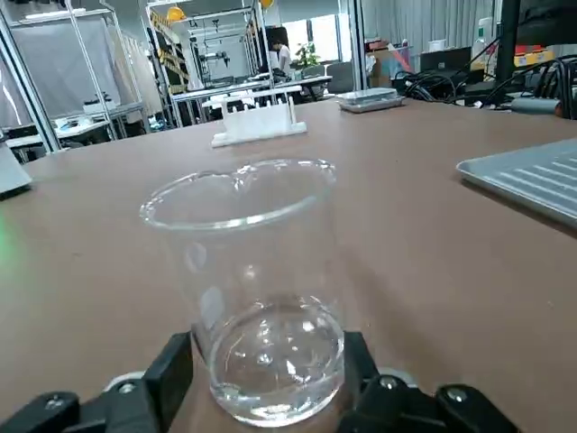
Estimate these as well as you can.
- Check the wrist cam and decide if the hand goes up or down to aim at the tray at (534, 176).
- up
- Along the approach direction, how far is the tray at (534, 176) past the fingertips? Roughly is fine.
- ~198 millimetres
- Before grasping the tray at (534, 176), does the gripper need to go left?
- no
